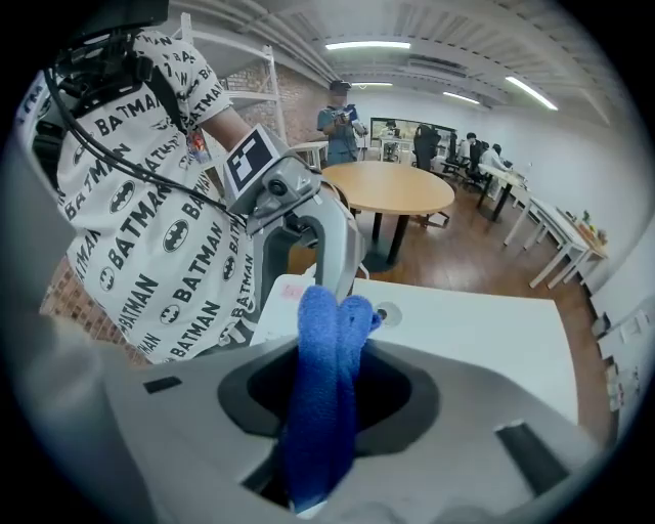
(1) Between the cloth @ [325, 389] and the surface at [388, 247], which is further from where the shot was taken? Answer in a sentence. If it isn't there, say "can't see it".
Solution: In terms of distance to the camera, between the surface at [388, 247] and the cloth @ [325, 389] the larger belongs to the surface at [388, 247].
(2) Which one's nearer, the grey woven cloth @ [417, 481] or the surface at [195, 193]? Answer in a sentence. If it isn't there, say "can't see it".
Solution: can't see it
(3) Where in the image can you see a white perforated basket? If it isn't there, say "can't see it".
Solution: can't see it
